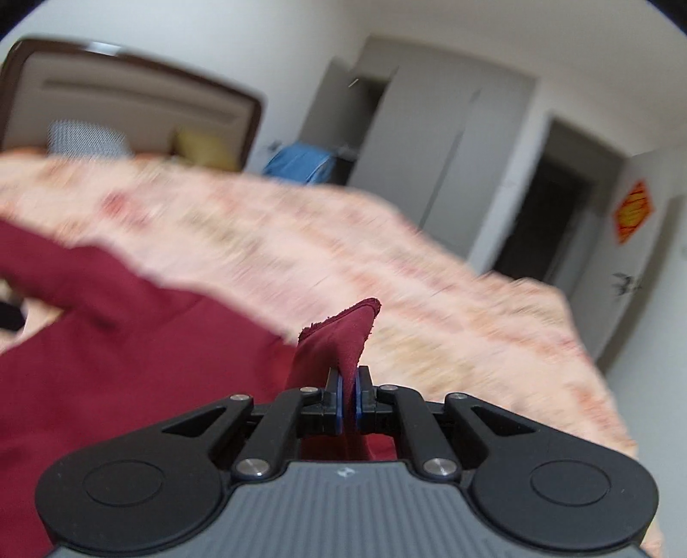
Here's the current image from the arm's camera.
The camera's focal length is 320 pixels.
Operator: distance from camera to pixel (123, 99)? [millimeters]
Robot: Approx. 1061 mm.
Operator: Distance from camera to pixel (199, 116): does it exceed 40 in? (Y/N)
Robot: Y.
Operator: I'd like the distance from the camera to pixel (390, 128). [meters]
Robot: Approx. 2.551 m.
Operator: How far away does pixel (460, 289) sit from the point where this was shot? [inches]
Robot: Approx. 32.3 in.
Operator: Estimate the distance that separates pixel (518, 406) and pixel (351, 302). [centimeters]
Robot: Approx. 28.3 cm.
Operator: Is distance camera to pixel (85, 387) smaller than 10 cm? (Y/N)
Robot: N.
